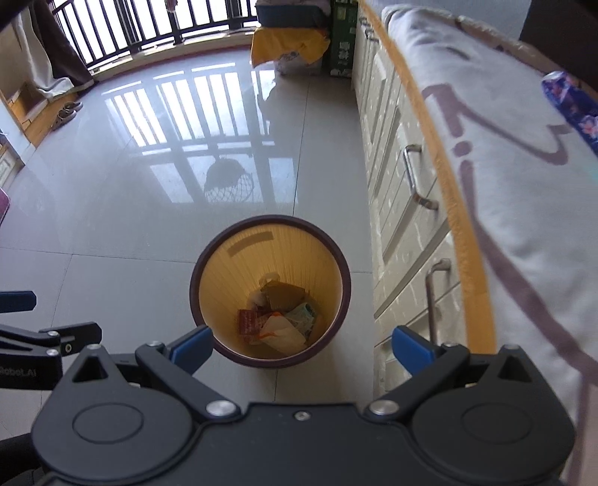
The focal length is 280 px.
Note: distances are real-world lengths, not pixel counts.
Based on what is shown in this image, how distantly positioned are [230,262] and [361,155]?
624 millimetres

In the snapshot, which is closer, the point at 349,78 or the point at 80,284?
the point at 80,284

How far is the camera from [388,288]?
46.6cm

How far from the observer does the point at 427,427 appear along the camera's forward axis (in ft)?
0.15

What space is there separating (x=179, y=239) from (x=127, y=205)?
300mm

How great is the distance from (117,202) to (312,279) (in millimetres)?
795

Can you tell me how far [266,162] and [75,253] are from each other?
77.3 cm

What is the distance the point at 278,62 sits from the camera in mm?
1070

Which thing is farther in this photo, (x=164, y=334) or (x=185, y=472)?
(x=164, y=334)

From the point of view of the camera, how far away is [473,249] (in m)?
0.14

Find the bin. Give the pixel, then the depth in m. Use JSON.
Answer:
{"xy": [270, 261], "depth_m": 0.574}

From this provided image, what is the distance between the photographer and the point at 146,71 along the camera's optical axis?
1.41 meters

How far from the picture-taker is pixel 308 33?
0.91 meters

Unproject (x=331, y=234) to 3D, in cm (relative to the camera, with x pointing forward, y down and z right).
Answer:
(75.4, -6.9, 7.0)

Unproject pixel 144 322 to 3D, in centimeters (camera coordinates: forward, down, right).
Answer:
(64.6, 16.9, -43.5)

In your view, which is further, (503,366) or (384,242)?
(384,242)

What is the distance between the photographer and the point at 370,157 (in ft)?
2.26

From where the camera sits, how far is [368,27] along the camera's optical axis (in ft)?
1.84
